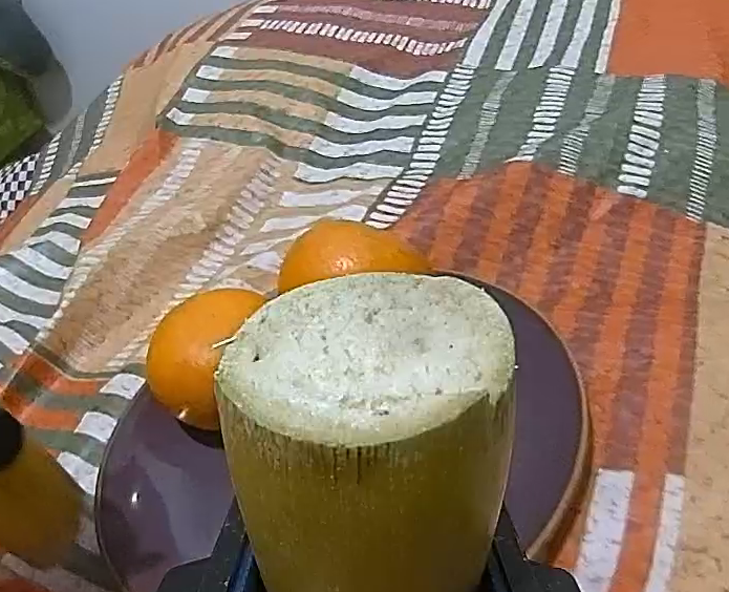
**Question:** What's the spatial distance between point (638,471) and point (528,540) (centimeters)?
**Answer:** It comes to 5.2 cm.

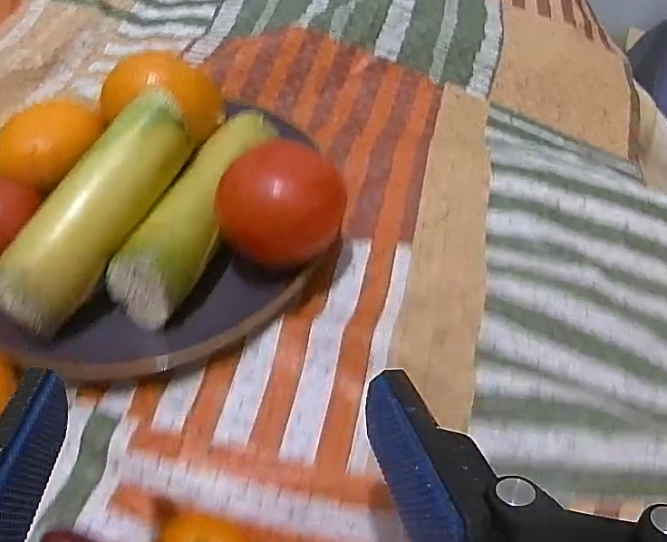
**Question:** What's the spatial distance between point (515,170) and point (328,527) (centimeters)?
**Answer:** It comes to 20.0 cm.

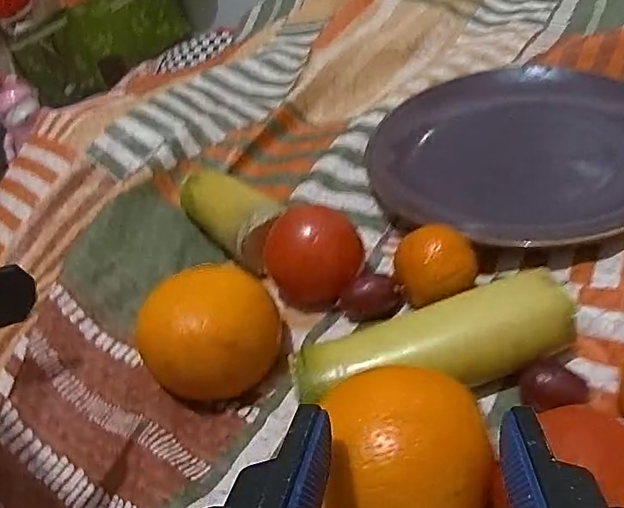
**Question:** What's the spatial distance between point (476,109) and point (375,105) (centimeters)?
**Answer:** It comes to 7.7 cm.

